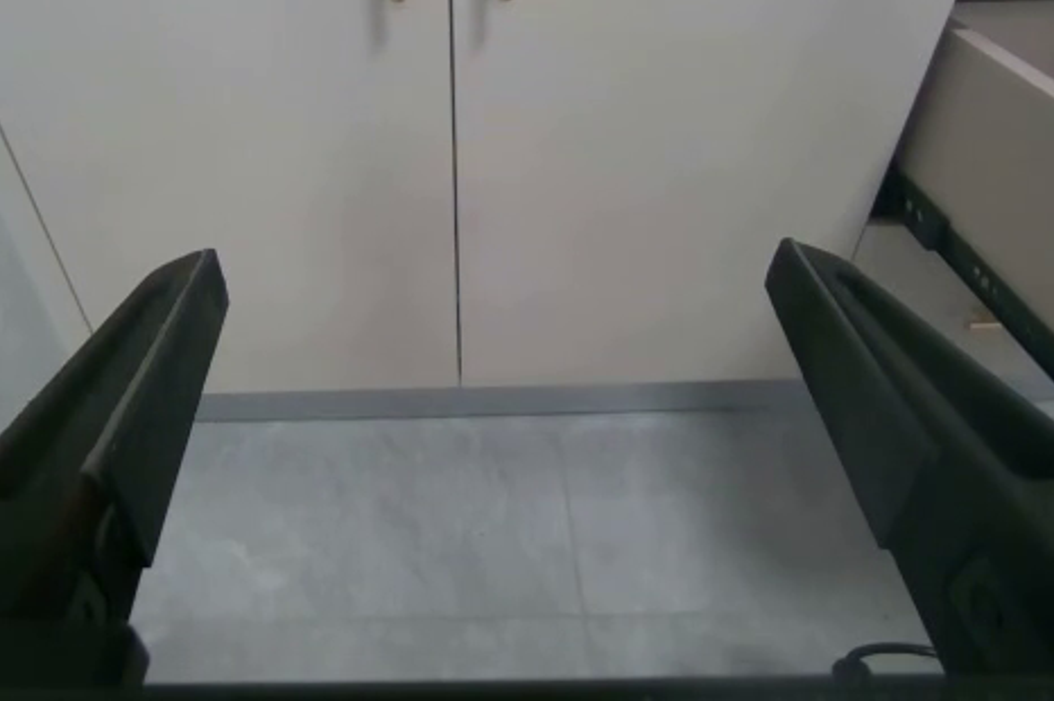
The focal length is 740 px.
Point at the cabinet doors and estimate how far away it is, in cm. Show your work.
Location: (675, 114)
Edge pixels: (458, 135), (896, 135)
Span in pixels = 896 − 458 = 438 px
Real span ≈ 39.1 cm
Depth = focal length × real span ÷ span in pixels = 740 × 39.1 ÷ 438 = 66.1 cm
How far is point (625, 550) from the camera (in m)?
0.820
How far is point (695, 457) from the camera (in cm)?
91.2
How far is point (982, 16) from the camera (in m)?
0.587
